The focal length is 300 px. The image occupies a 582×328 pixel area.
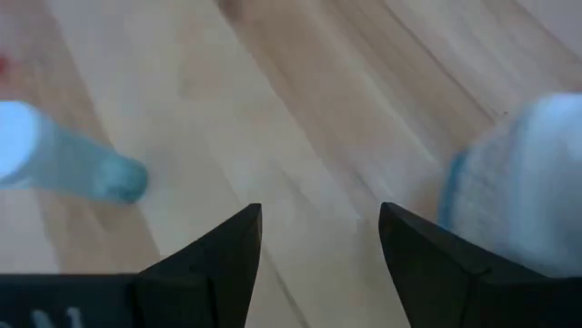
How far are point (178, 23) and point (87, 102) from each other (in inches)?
2.73

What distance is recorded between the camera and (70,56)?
177 mm

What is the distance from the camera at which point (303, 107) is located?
151 mm

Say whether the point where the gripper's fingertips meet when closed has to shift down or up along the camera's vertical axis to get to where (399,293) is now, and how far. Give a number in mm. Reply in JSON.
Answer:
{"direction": "down", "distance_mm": 21}

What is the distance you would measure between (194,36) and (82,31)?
74 millimetres

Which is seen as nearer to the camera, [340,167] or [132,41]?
[340,167]

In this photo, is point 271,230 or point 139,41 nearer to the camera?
point 271,230

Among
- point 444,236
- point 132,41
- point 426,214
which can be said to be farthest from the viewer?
point 132,41

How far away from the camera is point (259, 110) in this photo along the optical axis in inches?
6.04

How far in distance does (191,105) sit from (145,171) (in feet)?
0.138

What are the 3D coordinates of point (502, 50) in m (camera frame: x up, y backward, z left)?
(0.058, -0.147, -0.105)

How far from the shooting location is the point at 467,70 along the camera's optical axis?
0.481 feet

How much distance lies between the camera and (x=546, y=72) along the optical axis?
142 mm

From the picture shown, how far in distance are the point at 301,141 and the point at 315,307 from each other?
0.076 meters

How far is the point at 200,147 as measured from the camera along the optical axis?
0.152 metres

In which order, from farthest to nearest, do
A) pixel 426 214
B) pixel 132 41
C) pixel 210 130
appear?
pixel 132 41 > pixel 210 130 > pixel 426 214

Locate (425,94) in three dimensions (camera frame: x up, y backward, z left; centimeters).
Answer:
(3.6, -14.6, -6.5)

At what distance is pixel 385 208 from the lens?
0.103m

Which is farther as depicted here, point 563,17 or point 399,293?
point 563,17

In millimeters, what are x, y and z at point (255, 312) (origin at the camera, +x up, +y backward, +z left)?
(-64, -130, 17)

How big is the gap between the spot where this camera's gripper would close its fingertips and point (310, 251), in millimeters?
32

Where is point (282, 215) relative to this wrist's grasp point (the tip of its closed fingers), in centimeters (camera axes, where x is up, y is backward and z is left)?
(-0.5, -3.0, 1.6)

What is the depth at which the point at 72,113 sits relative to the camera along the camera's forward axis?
0.166 meters

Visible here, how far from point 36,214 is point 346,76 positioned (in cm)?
17.7

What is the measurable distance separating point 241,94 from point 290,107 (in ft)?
0.092

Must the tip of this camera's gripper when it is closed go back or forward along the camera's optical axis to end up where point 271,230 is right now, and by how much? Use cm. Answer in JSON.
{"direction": "forward", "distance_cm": 2.9}

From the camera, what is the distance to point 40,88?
0.173 m
